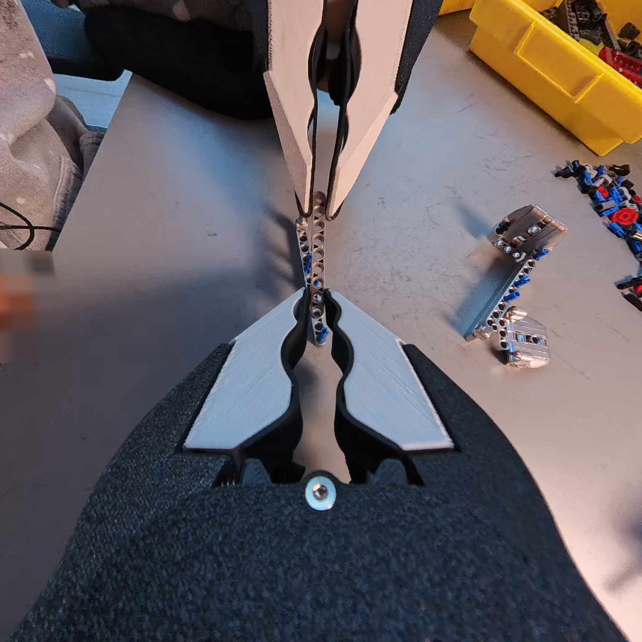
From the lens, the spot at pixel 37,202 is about six inches away.
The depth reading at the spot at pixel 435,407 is three inches.
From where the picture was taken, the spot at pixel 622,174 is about eleven inches away.
